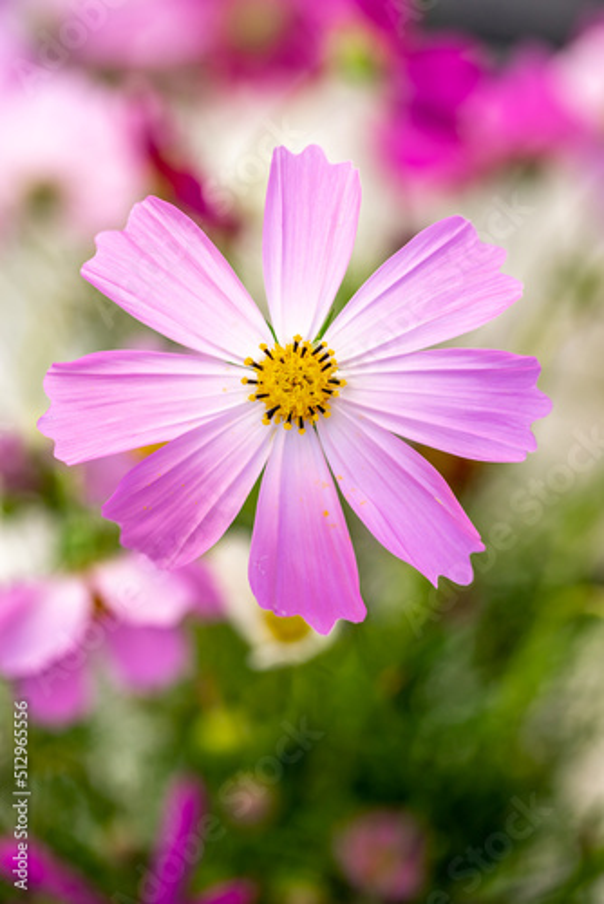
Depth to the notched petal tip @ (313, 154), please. Depth: 20.3 cm.
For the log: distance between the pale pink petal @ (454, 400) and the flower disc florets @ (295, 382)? Roughly 2.6 cm.
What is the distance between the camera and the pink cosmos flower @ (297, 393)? About 21.8 cm.
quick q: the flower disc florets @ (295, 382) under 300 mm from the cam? yes
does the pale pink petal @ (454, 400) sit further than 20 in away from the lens no
